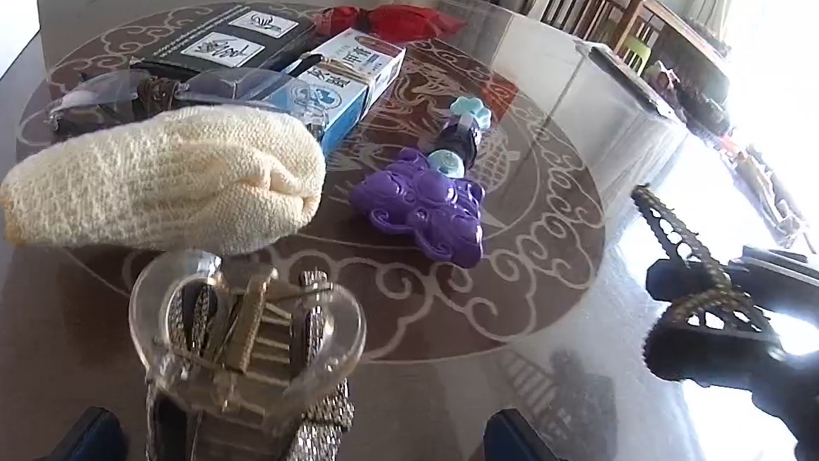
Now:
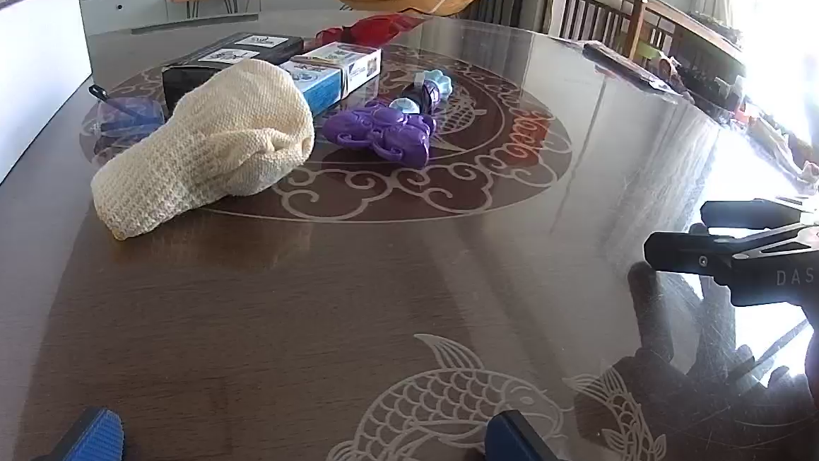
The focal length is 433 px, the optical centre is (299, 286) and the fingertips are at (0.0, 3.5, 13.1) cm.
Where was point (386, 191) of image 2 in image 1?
[425, 305]
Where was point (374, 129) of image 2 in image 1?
[418, 208]
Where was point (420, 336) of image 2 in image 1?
out of view
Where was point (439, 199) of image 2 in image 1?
[483, 319]
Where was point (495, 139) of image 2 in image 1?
[533, 207]
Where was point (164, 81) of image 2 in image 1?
[131, 66]
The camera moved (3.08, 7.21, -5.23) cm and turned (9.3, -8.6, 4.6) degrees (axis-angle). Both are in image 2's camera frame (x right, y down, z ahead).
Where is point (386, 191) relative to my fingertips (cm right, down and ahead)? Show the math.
Match in image 1: (425, 305)
Lens distortion: small
With the camera's turn undone = (425, 305) rotated by (-9.3, 8.6, -4.6) degrees = (507, 366)
Parallax in y = 366 - 191 = 175 px
Pixels from centre = 366 - 286 = 80 px
Depth = (focal length * move down - pixels from centre * move ahead) / parallax = (433 * 7.21 - 80 * (-5.23)) / 175 = (3121.93 - (-418.4)) / 175 = 3540.33 / 175 = 20.2 cm
Right of the camera ≈ 4.2 cm
Down from the camera ≈ -4.6 cm
From the fingertips = (right, down, depth) - fingertips = (4.2, -4.6, 20.2) - (0.0, 3.5, 13.1) = (4.2, -8.1, 7.1) cm
Between the fingers? no
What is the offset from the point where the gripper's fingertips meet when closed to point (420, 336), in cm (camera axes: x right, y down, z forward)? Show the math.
Match in image 1: out of view, so can't triangulate
Depth ≈ 14.0 cm
Right of the camera = (x - centre x) * depth / focal length = (420 - 299) * 14.0 / 433 = 3.9 cm
Down from the camera = (y - centre y) * depth / focal length = (336 - 286) * 14.0 / 433 = 1.6 cm
From the fingertips = (right, down, depth) - fingertips = (3.9, 1.6, 14.0) - (0.0, 3.5, 13.1) = (3.9, -1.9, 0.9) cm
Between the fingers? maybe
